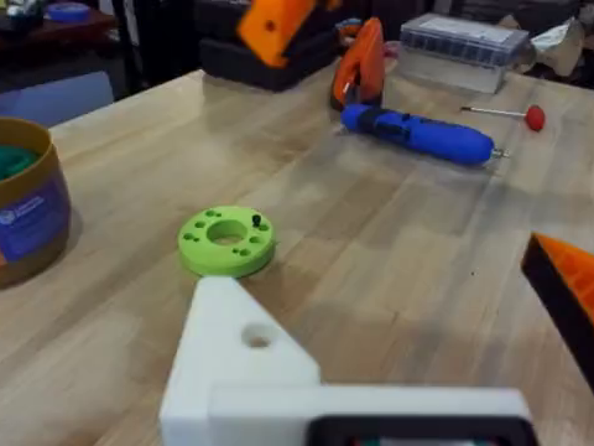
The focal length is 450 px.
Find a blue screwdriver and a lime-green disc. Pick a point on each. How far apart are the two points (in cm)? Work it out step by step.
Blue screwdriver: at (453, 143), depth ≈ 56.2 cm
Lime-green disc: at (225, 237), depth ≈ 44.2 cm
Offset in the image plane ≈ 28.4 cm
Depth offset = 56.2 − 44.2 = 12.0 cm
Distance = √(offset in the image plane² + depth offset²) = √(28.4² + 12.0²) = 30.8 cm
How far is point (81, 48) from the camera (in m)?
1.477
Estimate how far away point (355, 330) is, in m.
0.362
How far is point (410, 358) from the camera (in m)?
0.343
